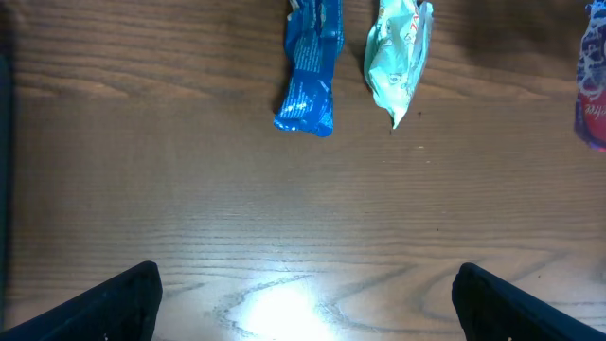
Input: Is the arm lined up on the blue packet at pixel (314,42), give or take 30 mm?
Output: No
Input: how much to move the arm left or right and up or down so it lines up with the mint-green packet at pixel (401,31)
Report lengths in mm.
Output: 87 mm to the right, 64 mm up
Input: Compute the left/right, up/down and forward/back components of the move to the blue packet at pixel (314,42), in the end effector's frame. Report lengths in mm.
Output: 8 mm to the right, 55 mm up, 226 mm forward
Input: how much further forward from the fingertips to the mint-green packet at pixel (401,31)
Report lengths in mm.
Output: Approximately 235 mm
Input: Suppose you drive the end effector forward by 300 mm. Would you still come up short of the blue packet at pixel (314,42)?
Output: No
